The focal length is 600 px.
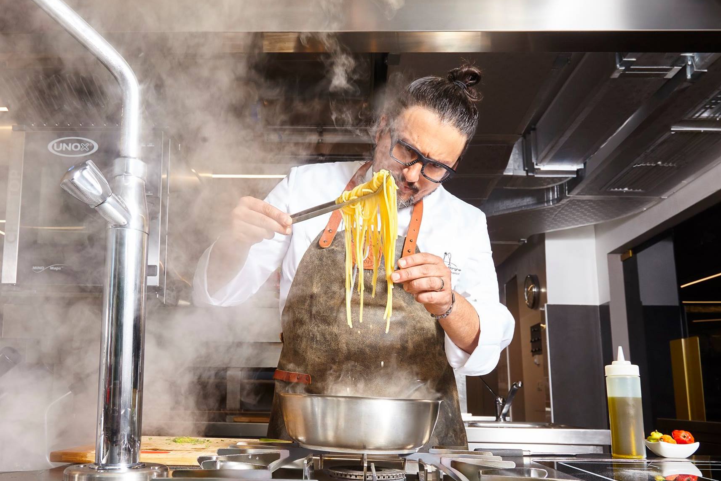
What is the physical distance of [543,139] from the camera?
3.75m

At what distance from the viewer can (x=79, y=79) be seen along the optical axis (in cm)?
216

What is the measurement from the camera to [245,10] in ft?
5.69

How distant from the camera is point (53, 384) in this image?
7.68 feet

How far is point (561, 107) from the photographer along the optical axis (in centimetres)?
331

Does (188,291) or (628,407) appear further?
(188,291)

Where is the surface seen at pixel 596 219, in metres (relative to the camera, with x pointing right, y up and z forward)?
(1.99, 0.18, 5.19)

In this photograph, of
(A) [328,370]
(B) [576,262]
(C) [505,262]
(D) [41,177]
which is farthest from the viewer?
(C) [505,262]

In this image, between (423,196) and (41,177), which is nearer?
(423,196)

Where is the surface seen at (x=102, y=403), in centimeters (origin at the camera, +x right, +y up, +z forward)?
(-32, -20, 74)

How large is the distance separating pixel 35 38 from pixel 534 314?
605 centimetres

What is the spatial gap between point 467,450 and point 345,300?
500mm

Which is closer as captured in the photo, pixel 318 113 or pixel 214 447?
pixel 214 447

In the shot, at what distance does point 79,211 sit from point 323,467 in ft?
5.70

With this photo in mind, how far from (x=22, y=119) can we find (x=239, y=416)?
167 centimetres

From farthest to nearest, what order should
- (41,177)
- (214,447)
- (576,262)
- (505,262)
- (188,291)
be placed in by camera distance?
(505,262), (576,262), (188,291), (41,177), (214,447)

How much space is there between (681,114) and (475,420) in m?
1.86

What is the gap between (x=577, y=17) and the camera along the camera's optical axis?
5.63ft

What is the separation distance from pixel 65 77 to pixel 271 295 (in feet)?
5.00

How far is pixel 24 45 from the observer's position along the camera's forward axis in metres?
2.01

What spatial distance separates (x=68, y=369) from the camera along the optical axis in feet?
8.16

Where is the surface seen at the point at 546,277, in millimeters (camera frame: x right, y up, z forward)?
(1939, -385, 6385)

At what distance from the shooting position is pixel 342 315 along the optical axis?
160 cm
